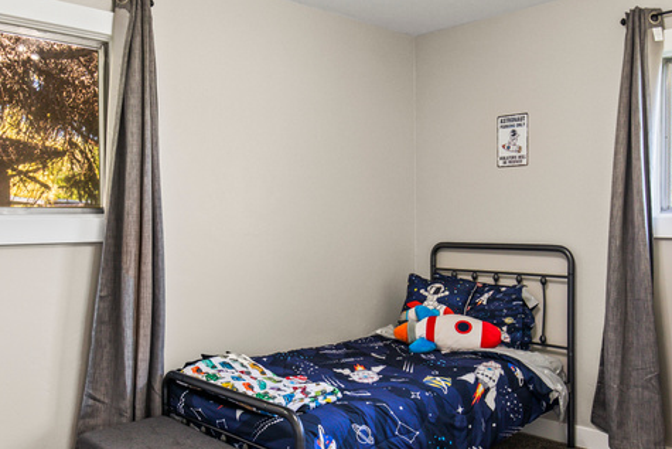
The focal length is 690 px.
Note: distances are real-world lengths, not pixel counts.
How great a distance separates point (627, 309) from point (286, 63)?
2198mm

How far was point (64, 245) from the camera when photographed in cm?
295

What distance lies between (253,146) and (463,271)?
1.55 metres

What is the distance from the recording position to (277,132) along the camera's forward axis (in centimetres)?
380

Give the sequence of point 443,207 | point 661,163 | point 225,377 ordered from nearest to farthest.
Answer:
point 225,377
point 661,163
point 443,207

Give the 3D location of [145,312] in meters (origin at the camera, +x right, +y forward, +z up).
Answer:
(-0.83, 2.97, -0.39)

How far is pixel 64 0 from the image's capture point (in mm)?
2994

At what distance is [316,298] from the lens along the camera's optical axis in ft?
13.1

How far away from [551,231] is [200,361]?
6.82 ft

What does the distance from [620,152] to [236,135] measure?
6.28 ft

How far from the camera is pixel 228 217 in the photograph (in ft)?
11.6

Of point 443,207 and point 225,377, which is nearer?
point 225,377

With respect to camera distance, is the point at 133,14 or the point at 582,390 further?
the point at 582,390

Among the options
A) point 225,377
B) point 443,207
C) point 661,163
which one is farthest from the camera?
point 443,207

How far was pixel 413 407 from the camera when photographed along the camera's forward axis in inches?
108

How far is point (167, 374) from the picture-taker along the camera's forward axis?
302 centimetres

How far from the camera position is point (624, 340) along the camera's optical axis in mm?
3422

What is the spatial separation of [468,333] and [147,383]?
1.67 metres

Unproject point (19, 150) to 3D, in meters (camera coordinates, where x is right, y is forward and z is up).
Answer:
(-1.34, 2.93, 0.30)

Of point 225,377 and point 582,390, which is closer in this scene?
point 225,377

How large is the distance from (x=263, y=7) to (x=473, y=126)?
1430 mm

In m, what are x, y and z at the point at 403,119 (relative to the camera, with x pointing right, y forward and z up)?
(0.44, 4.55, 0.66)

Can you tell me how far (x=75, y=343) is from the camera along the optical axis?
117 inches
